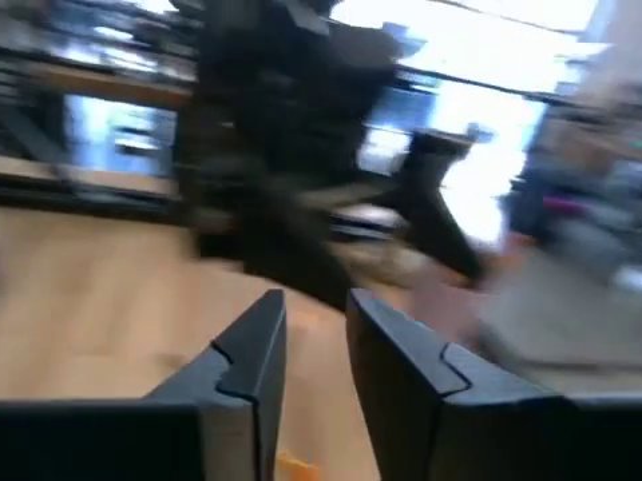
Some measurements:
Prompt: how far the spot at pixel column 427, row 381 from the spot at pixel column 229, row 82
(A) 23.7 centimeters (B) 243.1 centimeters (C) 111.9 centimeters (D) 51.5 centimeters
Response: (A) 23.7 centimeters

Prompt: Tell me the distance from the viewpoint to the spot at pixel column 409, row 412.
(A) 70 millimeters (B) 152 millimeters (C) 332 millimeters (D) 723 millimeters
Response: (A) 70 millimeters

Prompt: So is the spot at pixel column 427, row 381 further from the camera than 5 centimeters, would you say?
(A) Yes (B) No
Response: (A) Yes

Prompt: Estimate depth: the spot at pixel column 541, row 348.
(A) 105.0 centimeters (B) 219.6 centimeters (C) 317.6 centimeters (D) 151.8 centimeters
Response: (B) 219.6 centimeters

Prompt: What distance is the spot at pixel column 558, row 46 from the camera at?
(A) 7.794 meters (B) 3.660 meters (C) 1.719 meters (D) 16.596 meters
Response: (B) 3.660 meters

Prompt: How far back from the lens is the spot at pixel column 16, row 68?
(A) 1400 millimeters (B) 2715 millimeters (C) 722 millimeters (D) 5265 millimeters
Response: (A) 1400 millimeters

